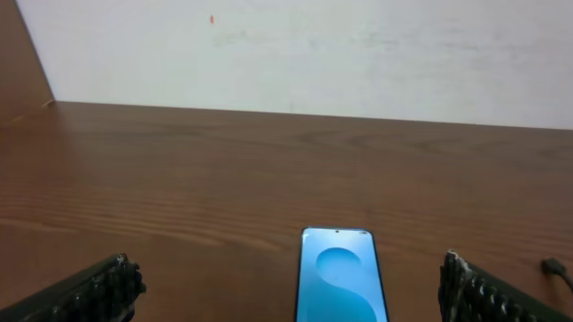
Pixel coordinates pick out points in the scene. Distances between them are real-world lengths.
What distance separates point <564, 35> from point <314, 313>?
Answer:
That's roughly 23.7 inches.
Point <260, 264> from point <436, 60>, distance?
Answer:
The distance is about 18.2 inches.
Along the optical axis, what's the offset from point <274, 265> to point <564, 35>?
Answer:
About 8.0 inches.
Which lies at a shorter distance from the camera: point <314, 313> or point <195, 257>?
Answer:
Point <314, 313> is nearer.
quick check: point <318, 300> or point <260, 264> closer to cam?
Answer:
Point <318, 300> is closest.
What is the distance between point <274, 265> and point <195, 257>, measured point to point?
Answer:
Best guess: 3.1 inches.
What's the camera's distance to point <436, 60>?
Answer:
Roughly 21.3 inches.
